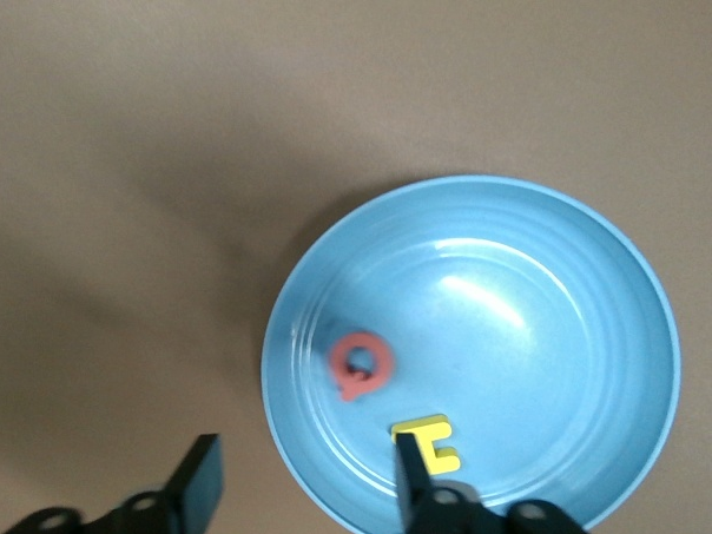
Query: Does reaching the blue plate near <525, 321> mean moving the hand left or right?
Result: right
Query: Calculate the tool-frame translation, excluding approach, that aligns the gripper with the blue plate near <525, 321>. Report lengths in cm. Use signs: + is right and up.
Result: [10.7, 3.3]
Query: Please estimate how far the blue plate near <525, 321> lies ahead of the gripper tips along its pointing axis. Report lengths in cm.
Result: 7.0
